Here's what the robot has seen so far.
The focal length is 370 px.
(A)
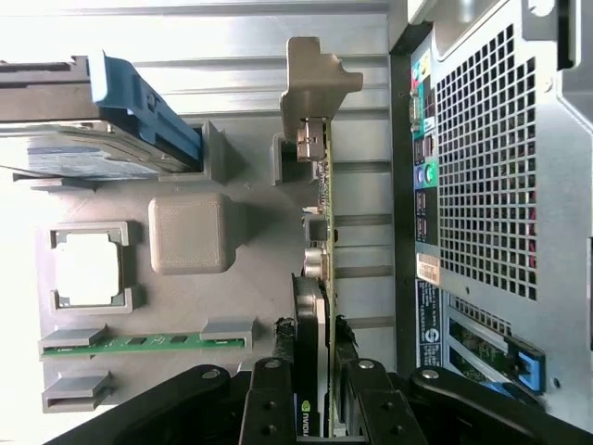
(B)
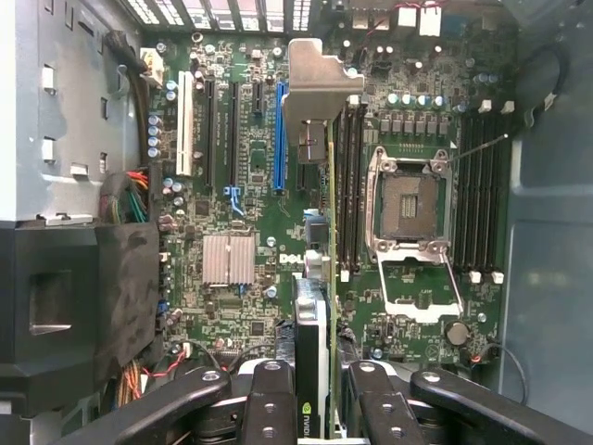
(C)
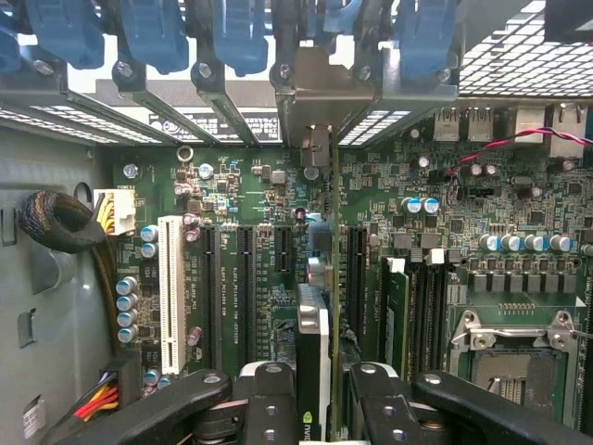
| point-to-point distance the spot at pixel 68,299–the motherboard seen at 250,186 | 4.2 inches |
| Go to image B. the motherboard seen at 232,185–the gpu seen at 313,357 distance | 8.4 inches |
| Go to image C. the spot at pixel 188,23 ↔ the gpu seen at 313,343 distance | 3.9 inches |
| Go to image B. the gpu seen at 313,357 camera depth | 4.9 inches |
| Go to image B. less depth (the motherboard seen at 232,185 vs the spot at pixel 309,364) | The spot at pixel 309,364 |
